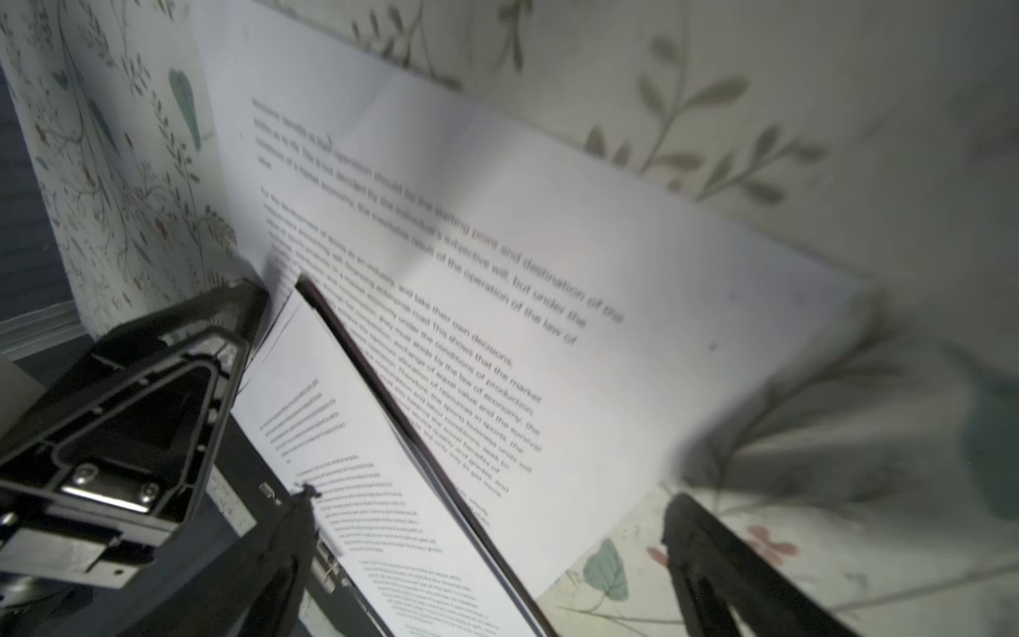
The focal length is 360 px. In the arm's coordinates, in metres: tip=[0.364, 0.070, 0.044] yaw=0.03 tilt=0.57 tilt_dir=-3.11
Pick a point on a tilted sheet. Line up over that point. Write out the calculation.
Tilted sheet: at (495, 220)
Spot straight below the gripper: (542, 430)
Offset right in the picture ≈ -0.017 m
Offset up in the picture ≈ 0.064 m
Picture right, in the arm's axes = (cos(yaw), sin(yaw)) = (cos(0.03), sin(0.03)) = (1.000, 0.030)
Picture up, in the arm's axes = (-sin(yaw), cos(yaw)) = (-0.030, 1.000)
Move = offset right × picture right + offset up × picture up = -0.017 × (1.000, 0.030) + 0.064 × (-0.030, 1.000) = (-0.019, 0.063) m
Target = tip + move = (0.364, 0.070) + (-0.019, 0.063) = (0.345, 0.133) m
Distance to move = √((-0.019)² + 0.063²) = 0.066 m
Lined up to begin with (within 0.02 m)? 0.066 ≥ 0.02, so no
